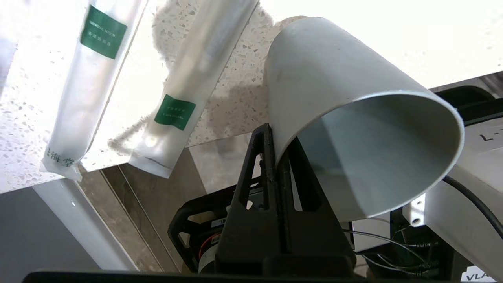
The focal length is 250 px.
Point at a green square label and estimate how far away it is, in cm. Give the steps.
Location: (103, 32)
Edge pixels: (94, 50), (109, 16)
Size in pixels = sqrt((109 - 94)^2 + (50 - 16)^2) = 37 px
Physical size ≈ 2.8 cm
Distance = focal length * physical size / size in pixels = 250 * 2.8 / 37 = 18.9 cm
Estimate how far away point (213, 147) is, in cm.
134.1
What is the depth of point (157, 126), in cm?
22.9
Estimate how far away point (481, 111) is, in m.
0.324
